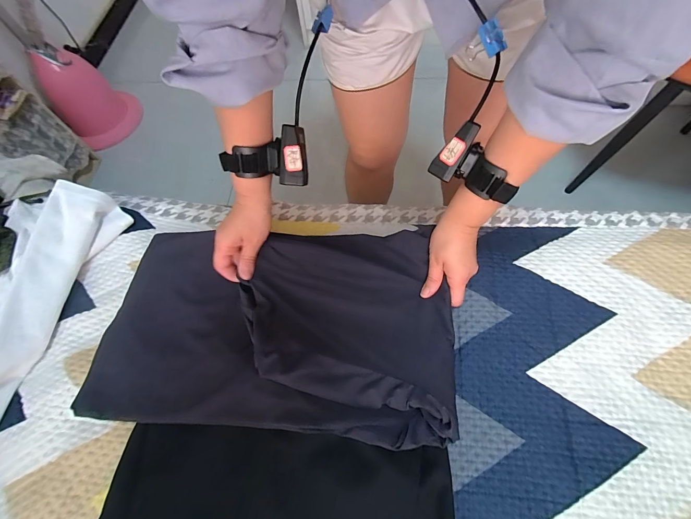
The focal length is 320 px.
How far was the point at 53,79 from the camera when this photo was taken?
1.206m

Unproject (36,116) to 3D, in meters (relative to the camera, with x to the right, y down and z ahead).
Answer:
(-1.021, -0.473, 1.073)

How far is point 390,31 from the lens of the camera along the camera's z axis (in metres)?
0.439

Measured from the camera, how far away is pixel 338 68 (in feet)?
1.590

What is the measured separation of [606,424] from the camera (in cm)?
35.7

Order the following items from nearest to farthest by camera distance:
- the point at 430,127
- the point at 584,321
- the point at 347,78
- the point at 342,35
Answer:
the point at 584,321
the point at 342,35
the point at 347,78
the point at 430,127

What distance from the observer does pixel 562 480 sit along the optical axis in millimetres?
336

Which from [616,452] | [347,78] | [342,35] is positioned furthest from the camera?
[347,78]

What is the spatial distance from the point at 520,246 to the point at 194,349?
45.7cm

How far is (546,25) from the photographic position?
0.271 m

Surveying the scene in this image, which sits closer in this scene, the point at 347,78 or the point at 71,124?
the point at 347,78

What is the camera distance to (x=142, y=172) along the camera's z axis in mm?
1476

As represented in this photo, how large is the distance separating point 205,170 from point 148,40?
86.3 cm

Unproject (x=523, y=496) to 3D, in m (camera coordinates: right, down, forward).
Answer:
(0.183, 0.244, 0.334)

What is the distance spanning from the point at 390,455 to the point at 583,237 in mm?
398

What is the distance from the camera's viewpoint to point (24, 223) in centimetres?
45.7

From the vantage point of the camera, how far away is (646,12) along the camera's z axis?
19.5 centimetres

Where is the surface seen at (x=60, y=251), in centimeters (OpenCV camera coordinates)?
(-39.2, -1.1, 44.7)

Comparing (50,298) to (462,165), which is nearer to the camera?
(462,165)

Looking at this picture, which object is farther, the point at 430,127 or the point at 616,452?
the point at 430,127

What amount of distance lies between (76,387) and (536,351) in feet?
1.831

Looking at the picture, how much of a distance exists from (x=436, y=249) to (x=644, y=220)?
34.2cm

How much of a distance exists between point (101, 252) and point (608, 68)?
635 millimetres
